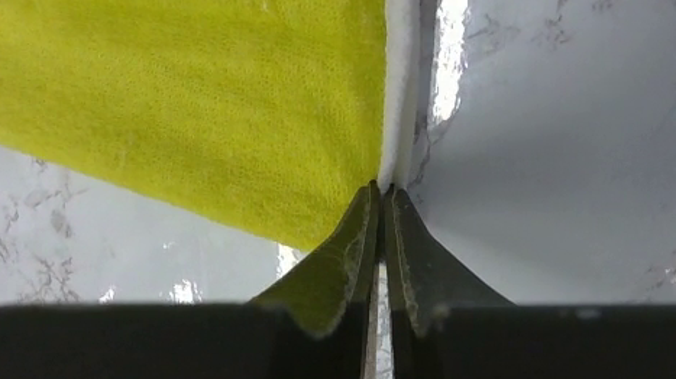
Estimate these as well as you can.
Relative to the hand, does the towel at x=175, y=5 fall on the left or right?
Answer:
Compared with the jaws, the towel at x=175, y=5 is off to the left.
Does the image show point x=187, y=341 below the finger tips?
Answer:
Yes.
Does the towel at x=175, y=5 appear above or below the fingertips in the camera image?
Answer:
In the camera image, the towel at x=175, y=5 is above the fingertips.
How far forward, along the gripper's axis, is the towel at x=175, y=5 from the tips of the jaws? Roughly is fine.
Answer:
Moving straight along its axis, the tool tip reaches the level of the towel at x=175, y=5 after 5 centimeters.
